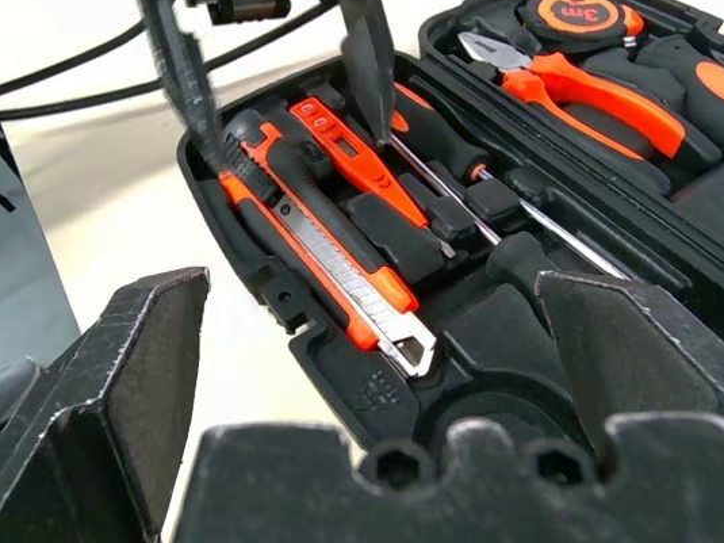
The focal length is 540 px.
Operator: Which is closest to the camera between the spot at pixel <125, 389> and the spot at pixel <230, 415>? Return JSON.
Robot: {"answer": "spot at pixel <125, 389>"}
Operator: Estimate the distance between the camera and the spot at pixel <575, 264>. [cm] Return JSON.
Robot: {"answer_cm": 21.6}
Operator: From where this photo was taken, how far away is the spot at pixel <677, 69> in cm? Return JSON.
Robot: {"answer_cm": 27.4}
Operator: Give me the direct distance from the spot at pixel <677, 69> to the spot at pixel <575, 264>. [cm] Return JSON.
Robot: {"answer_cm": 13.6}
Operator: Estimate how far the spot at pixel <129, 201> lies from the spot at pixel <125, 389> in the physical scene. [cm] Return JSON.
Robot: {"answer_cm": 23.8}
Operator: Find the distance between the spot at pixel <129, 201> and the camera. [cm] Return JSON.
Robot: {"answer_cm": 27.6}
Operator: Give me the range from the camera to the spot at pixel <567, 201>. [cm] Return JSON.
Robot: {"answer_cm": 23.1}
